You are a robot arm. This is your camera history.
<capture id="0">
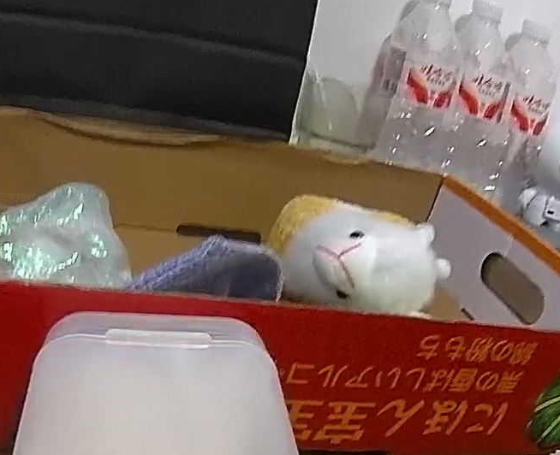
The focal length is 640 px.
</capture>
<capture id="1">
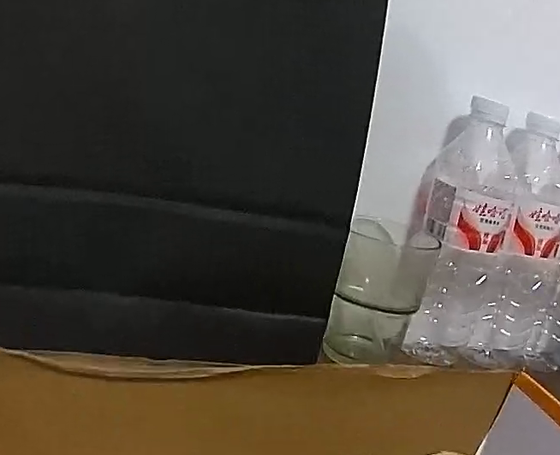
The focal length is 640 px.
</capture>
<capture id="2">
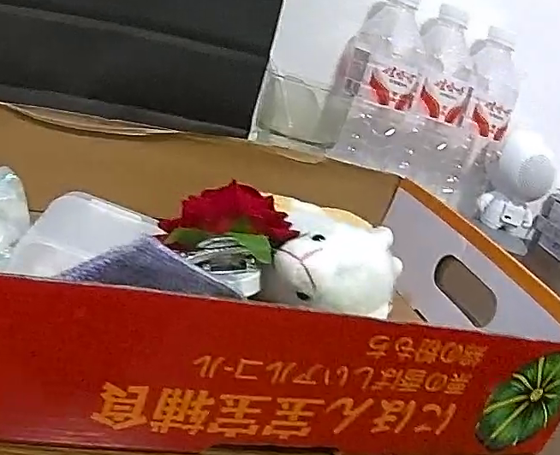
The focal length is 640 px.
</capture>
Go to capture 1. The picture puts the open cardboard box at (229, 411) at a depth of 31.5 cm.
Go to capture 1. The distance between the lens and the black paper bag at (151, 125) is 36.4 cm.
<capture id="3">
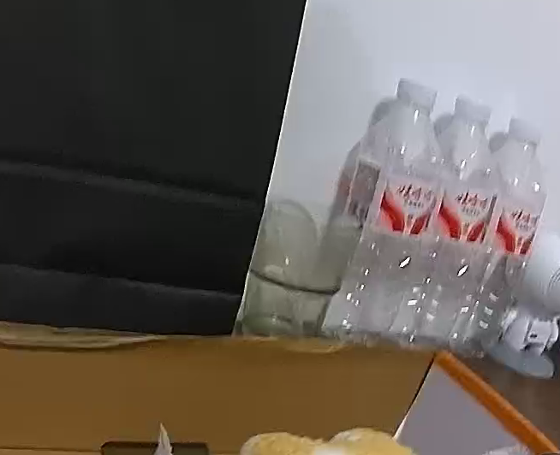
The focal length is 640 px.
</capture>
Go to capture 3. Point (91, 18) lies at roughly 33.9 cm from the camera.
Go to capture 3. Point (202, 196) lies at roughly 38.2 cm from the camera.
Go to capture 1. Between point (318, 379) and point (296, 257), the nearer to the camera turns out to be point (318, 379).
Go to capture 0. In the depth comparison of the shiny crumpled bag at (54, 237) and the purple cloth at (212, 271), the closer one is the purple cloth.
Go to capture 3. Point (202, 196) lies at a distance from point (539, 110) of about 39.3 cm.
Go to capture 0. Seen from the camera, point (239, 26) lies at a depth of 47.9 cm.
